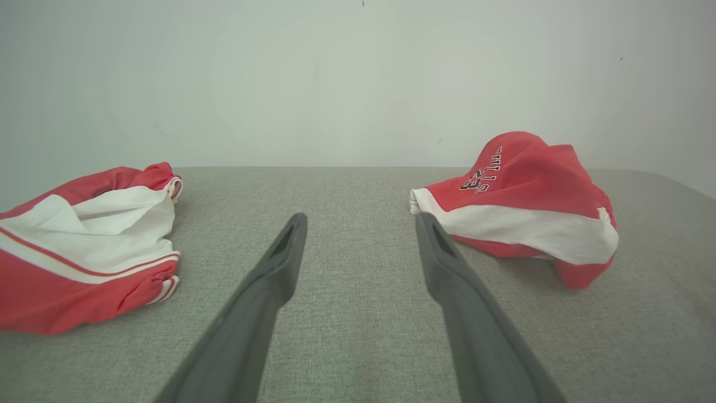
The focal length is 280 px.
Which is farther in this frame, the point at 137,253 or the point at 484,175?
the point at 484,175

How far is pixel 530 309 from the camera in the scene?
21.3 cm

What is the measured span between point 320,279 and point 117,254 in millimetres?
174

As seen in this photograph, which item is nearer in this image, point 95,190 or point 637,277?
point 637,277

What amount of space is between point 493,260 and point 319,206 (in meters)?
0.19

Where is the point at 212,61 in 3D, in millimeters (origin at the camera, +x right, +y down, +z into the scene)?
(-263, -244, 496)

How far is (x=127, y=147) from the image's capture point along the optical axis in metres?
0.55

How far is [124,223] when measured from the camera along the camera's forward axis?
0.24 metres

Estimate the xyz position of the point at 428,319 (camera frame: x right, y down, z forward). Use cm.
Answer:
(5.4, 9.3, 20.2)

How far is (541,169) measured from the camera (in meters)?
0.22

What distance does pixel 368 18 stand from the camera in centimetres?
48.9

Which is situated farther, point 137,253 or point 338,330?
point 137,253

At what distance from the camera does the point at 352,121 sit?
0.57 meters

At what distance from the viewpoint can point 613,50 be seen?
55.7 cm

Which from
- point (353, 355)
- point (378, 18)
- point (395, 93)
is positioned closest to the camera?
point (353, 355)

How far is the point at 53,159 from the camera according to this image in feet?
1.78

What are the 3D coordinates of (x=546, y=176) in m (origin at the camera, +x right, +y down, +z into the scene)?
(0.153, -0.014, 0.216)

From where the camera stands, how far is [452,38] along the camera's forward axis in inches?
20.41

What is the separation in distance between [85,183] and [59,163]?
400 mm

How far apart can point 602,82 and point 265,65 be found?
723 millimetres

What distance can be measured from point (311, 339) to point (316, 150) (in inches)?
17.74

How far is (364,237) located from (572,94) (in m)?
0.63

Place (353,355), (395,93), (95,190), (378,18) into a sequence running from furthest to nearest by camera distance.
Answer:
(395,93), (378,18), (95,190), (353,355)
